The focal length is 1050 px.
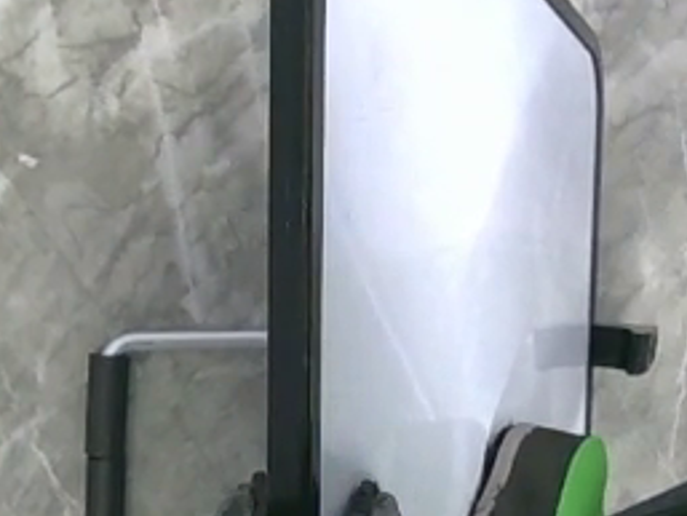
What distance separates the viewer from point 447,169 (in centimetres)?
17.6

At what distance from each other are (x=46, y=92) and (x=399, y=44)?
0.141 m

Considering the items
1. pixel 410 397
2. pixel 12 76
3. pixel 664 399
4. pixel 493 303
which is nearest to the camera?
pixel 410 397

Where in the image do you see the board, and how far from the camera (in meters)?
[447, 143], 0.175 meters

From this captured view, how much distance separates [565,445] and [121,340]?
126 mm

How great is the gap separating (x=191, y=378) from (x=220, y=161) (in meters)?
0.059

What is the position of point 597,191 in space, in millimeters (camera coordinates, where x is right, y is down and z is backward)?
(71, -18, -294)

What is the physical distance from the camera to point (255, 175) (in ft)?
0.961

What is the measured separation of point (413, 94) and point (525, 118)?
6.7 centimetres

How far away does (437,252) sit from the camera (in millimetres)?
173

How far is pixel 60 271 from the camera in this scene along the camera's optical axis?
26.9 cm

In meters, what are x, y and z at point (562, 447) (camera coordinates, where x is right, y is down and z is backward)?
(0.043, 0.037, -0.200)

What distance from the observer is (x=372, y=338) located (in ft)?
0.478

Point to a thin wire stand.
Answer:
(105, 447)

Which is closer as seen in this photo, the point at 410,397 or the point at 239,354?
the point at 410,397

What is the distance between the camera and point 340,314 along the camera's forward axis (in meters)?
0.135

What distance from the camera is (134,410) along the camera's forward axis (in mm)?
277

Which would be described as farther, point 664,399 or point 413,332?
point 664,399

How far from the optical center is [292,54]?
127 mm
